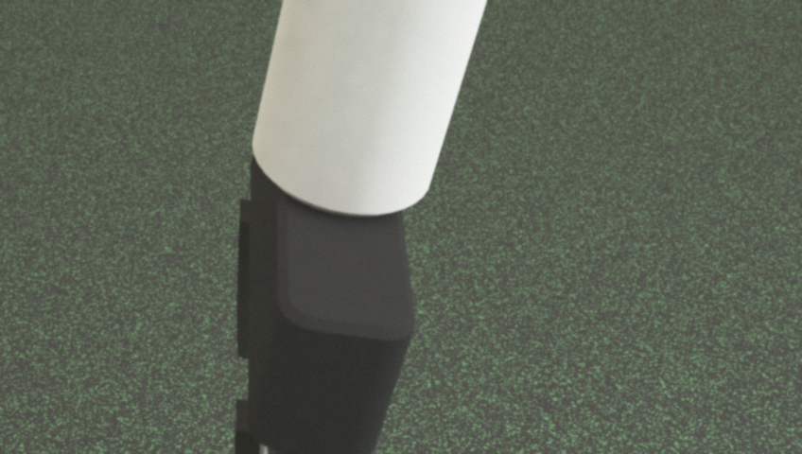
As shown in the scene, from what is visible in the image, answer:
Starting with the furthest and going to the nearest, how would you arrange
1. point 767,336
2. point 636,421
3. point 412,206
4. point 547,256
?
point 412,206 > point 547,256 > point 767,336 > point 636,421

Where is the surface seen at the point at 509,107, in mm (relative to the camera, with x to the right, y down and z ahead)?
(132, -146, 1855)

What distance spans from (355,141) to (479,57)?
1738 millimetres

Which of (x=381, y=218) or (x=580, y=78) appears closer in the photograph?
(x=381, y=218)

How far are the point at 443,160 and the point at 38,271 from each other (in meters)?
0.485

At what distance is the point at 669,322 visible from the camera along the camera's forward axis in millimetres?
1316

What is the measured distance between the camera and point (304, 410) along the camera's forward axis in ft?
1.076

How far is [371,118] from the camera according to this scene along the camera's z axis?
1.072ft

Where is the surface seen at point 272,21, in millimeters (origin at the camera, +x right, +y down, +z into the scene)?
(-187, -300, 2218)

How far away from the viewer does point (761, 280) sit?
4.575 ft

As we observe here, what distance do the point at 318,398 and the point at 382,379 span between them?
1.4 cm

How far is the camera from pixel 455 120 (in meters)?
1.809

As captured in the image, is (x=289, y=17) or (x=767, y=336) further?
(x=767, y=336)

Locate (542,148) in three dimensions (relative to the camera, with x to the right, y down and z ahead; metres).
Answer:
(0.160, -0.088, 1.718)

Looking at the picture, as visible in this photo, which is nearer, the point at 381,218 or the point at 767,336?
the point at 381,218

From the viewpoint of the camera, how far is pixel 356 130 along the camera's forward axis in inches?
12.93

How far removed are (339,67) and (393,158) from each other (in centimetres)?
2.6

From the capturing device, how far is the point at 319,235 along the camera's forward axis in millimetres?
338

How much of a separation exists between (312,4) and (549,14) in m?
1.970

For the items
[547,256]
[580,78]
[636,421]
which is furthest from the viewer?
[580,78]

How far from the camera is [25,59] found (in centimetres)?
204.0

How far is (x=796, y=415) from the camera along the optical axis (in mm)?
1168

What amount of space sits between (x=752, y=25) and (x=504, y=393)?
117.2 centimetres
